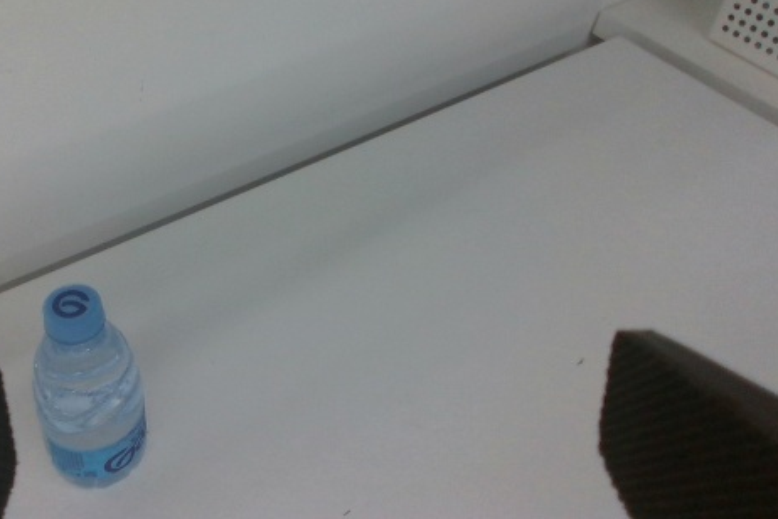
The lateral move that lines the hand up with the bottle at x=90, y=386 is 113 mm to the left.
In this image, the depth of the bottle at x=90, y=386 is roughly 452 mm.
